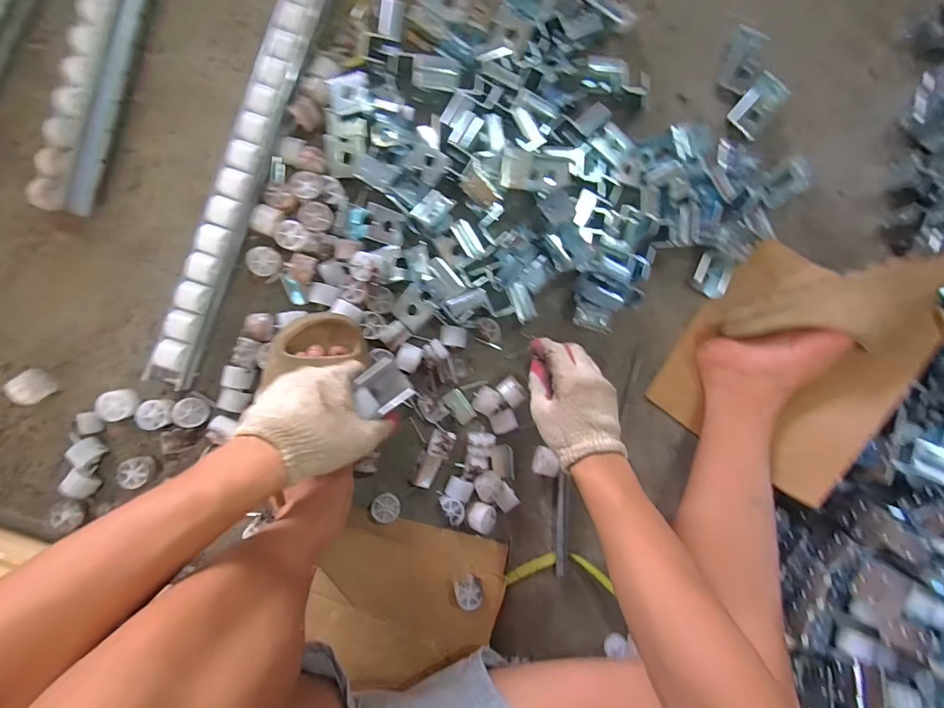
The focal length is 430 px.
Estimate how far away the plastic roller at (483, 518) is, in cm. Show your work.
Opposite edges: (481, 501), (481, 535)
Actual span ≈ 4.4 cm
Apparent span = 535 - 501 = 34 px
Depth = focal length · actual span / apparent span = 430 · 4.4 / 34 = 55.6 cm
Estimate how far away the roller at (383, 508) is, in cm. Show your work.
Opposite edges: (385, 492), (385, 524)
Actual span ≈ 4.1 cm
Apparent span = 524 - 492 = 32 px
Depth = focal length · actual span / apparent span = 430 · 4.1 / 32 = 55.1 cm
